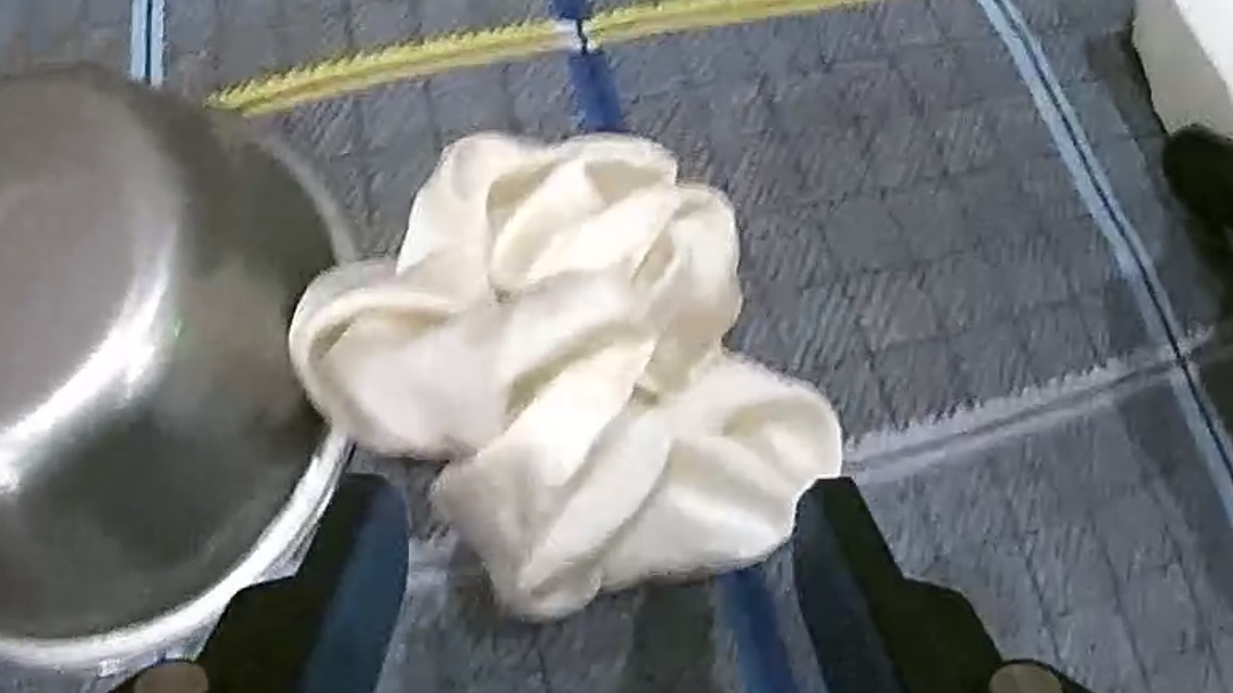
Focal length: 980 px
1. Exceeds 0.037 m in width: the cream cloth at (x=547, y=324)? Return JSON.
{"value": true}
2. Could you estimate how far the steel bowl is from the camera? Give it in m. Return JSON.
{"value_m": 0.134}
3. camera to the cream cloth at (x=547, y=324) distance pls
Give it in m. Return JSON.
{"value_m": 0.143}
